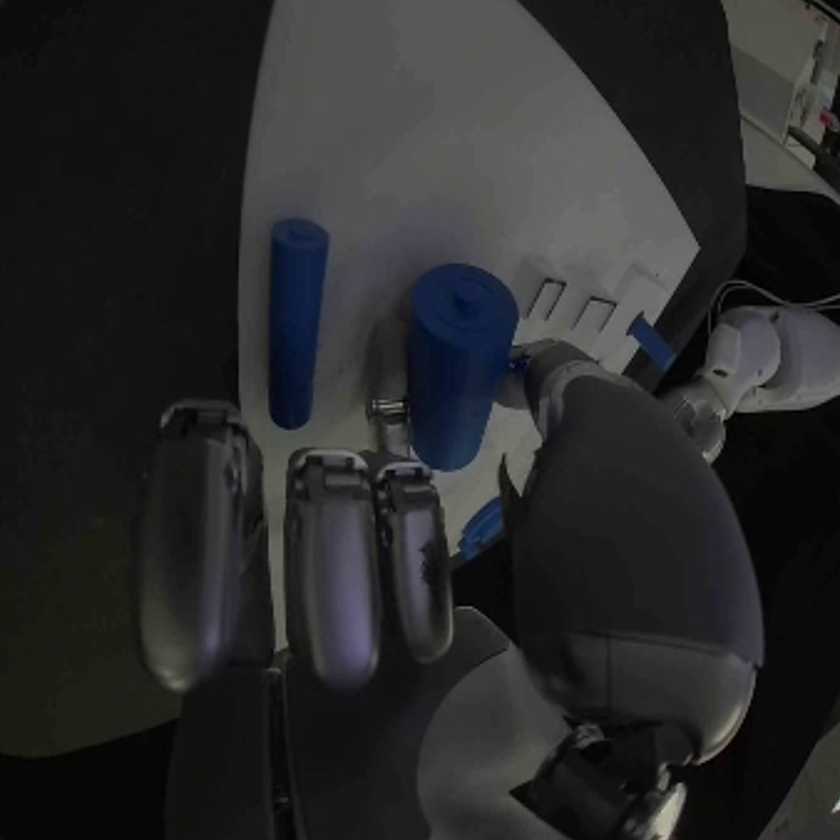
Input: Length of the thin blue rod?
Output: around 5.2 centimetres
